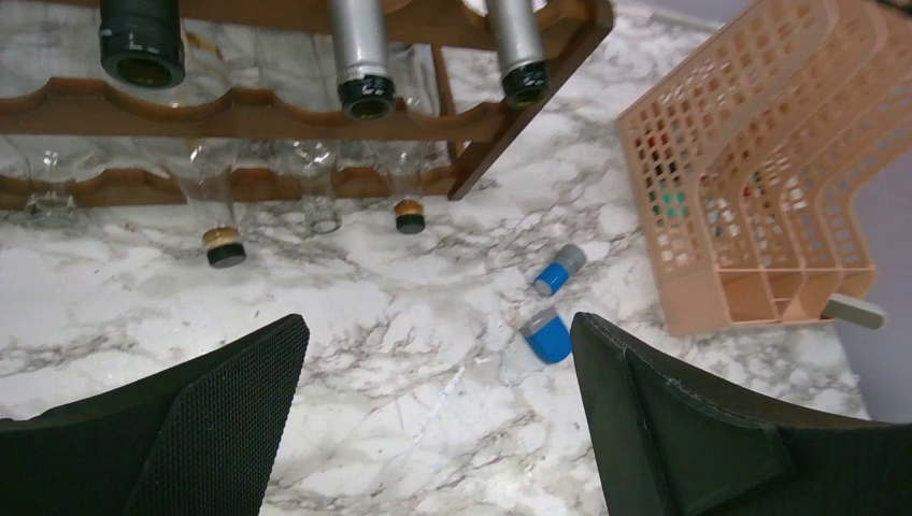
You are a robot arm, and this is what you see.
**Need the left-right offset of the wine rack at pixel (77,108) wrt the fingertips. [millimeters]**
From here, 223 mm to the left.

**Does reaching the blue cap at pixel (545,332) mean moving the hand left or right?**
right

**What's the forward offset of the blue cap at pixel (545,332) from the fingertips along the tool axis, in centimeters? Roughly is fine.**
Close to 18 cm.

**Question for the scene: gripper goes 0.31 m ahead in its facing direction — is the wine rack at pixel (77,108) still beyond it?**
No.

